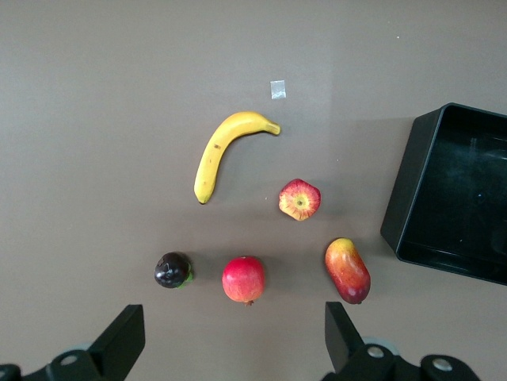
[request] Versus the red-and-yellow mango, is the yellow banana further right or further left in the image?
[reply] left
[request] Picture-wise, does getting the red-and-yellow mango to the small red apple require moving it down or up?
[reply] up
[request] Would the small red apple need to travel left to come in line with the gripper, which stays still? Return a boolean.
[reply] true
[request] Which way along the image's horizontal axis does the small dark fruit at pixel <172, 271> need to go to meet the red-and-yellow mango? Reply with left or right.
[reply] right
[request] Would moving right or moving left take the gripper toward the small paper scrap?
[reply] right
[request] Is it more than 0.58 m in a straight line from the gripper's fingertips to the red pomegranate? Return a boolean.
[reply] false
